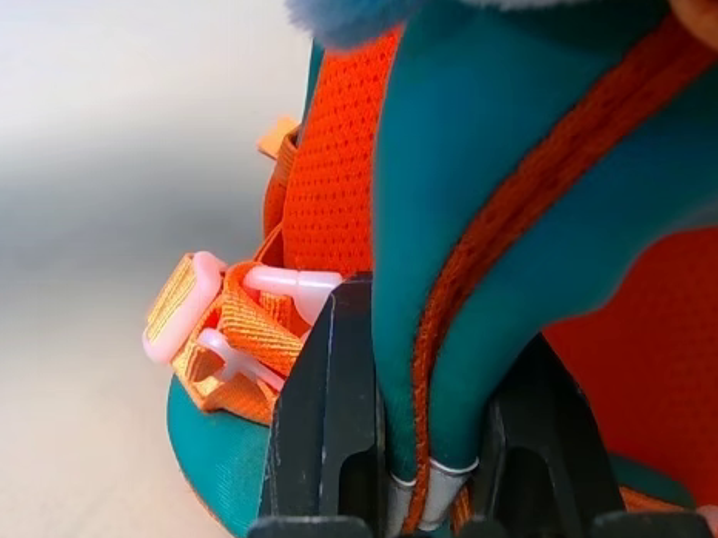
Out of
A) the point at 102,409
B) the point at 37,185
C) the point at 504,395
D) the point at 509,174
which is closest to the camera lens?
the point at 509,174

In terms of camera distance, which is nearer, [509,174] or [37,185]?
[509,174]

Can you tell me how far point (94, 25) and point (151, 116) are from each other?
137 mm

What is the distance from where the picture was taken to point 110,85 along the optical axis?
1.280ft

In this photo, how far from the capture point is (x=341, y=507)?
0.237 feet

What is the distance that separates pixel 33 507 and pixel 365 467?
173mm

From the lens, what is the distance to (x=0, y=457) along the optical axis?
0.21 metres

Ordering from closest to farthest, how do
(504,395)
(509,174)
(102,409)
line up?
1. (509,174)
2. (504,395)
3. (102,409)

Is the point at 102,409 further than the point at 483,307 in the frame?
Yes

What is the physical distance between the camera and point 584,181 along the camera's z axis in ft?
0.20

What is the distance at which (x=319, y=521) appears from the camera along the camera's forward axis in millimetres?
65

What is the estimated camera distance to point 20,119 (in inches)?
13.90

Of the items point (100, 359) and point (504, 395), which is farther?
point (100, 359)

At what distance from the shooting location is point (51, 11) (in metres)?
0.46

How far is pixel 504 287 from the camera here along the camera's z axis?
71 millimetres

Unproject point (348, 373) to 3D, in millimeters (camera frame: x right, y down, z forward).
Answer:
(-1, 15, 89)

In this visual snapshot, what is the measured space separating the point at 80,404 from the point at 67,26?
332mm

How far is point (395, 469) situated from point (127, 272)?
22.0cm

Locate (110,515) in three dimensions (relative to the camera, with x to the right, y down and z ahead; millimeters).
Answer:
(-82, 82, 202)

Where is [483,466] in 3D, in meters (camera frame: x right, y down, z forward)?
(0.018, 0.028, 0.087)

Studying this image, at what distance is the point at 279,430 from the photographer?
0.08 metres

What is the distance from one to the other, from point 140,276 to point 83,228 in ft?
0.15
